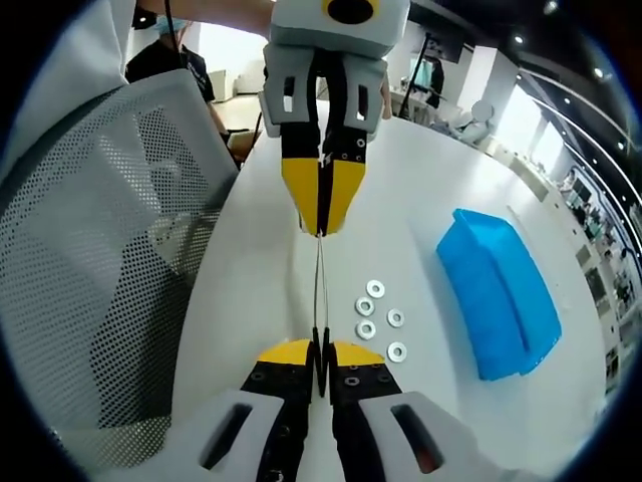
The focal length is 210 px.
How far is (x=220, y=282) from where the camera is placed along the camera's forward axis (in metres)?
0.149

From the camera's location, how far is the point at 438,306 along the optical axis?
16.7cm

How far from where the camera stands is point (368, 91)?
109 millimetres

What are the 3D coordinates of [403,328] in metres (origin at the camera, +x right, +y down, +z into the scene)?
(0.063, 0.066, 0.150)

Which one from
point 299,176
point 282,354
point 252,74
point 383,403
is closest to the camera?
point 383,403

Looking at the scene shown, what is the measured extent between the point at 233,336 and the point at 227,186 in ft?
0.638

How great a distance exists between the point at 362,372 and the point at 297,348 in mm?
37

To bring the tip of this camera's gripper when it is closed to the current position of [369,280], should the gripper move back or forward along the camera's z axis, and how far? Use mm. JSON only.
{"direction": "forward", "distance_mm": 50}

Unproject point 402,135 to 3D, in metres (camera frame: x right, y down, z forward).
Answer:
(0.212, -0.296, 0.484)

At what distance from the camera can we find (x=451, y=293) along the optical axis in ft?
0.586

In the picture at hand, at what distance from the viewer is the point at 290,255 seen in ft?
0.584

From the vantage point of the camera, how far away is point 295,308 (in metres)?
0.148

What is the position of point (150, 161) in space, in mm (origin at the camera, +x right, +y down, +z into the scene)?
(-169, -83, 144)

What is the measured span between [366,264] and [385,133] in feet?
1.384

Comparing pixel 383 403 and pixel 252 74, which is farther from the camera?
pixel 252 74

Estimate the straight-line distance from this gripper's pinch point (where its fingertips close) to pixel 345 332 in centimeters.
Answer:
2.0

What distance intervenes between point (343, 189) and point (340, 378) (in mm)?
99

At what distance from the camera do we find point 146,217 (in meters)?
0.146

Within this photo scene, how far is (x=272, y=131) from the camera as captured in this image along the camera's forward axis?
10.7 cm

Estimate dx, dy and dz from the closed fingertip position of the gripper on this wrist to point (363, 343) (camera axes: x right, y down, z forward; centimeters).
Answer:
(2.4, 0.8, 1.2)

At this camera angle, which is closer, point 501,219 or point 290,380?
point 290,380

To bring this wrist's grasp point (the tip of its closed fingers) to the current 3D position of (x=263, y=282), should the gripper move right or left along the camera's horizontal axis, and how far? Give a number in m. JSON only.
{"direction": "left", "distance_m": 0.050}

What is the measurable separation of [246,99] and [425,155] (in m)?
3.996

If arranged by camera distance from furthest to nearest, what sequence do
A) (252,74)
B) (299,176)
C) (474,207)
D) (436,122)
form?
(252,74) → (436,122) → (474,207) → (299,176)

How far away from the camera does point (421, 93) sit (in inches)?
64.81

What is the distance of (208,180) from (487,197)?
52.2 centimetres

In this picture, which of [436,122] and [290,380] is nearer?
[290,380]
